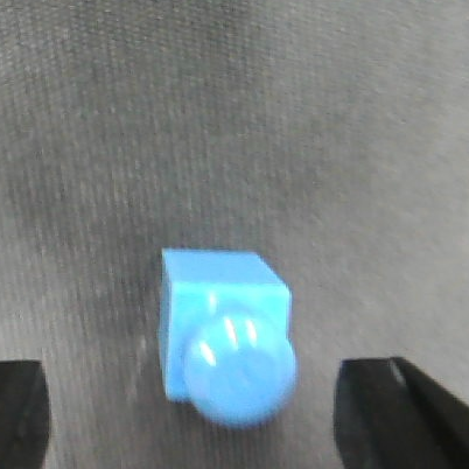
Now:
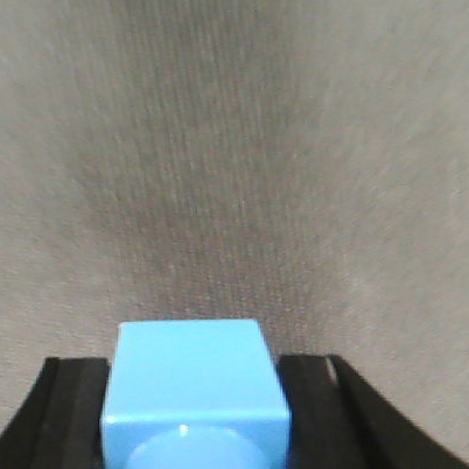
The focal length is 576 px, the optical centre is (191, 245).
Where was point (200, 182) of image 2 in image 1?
[217, 192]
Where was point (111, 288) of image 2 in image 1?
[116, 298]
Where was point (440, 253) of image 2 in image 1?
[453, 277]
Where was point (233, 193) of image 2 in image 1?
[252, 205]
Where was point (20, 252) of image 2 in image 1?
[20, 257]
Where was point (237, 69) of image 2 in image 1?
[266, 75]
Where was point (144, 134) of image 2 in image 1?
[161, 138]
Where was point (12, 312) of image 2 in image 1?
[8, 319]
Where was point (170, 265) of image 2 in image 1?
hidden
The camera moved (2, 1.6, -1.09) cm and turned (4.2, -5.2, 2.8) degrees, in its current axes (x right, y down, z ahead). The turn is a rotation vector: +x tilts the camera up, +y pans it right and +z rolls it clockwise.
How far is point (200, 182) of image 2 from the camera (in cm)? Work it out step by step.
Match in image 1: (217, 192)
Lens distortion: small
Corrected for the turn = (217, 192) rotated by (-4.2, 5.2, -2.8) degrees = (268, 232)
Parallax in x = 268 - 200 = 68 px
Pixels from centre = 268 - 191 = 77 px
Depth = (focal length * move right - pixels from centre * move ahead) / parallax = (576 * 2 - 77 * (-1.09)) / 68 = (1152 - (-83.93)) / 68 = 1235.93 / 68 = 18.2 cm
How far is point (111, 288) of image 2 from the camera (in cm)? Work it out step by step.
Match in image 1: (116, 298)
Lens distortion: small
Corrected for the turn = (116, 298) rotated by (-4.2, 5.2, -2.8) degrees = (172, 343)
Parallax in x = 172 - 111 = 61 px
Pixels from centre = 172 - 191 = -19 px
Depth = (focal length * move right - pixels from centre * move ahead) / parallax = (576 * 2 - (-19) * (-1.09)) / 61 = (1152 - 20.71) / 61 = 1131.29 / 61 = 18.5 cm
